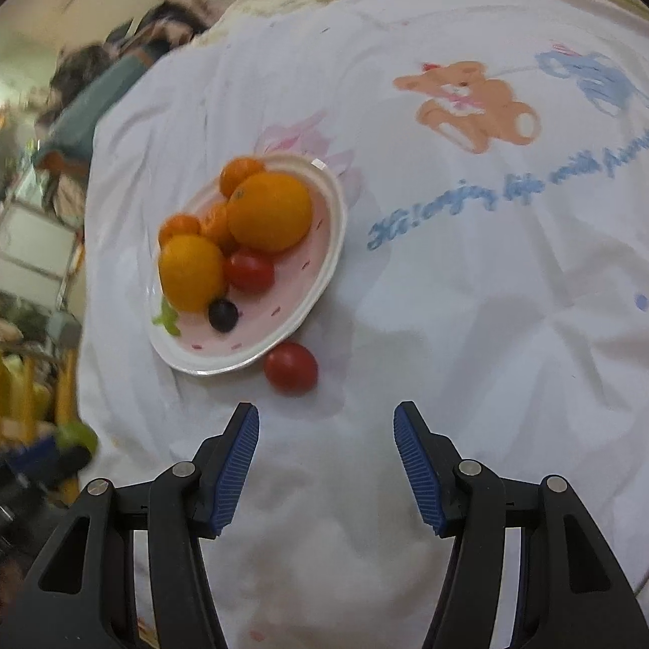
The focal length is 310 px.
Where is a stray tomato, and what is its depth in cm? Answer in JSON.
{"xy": [291, 369], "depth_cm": 17.8}
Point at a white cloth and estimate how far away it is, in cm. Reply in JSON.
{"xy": [488, 349], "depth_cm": 14.1}
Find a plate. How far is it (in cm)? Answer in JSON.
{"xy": [328, 258], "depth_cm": 18.8}
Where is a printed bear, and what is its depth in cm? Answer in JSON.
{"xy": [476, 105], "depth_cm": 17.8}
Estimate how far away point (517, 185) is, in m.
0.157
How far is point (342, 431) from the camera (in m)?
0.169
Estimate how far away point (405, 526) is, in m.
0.132
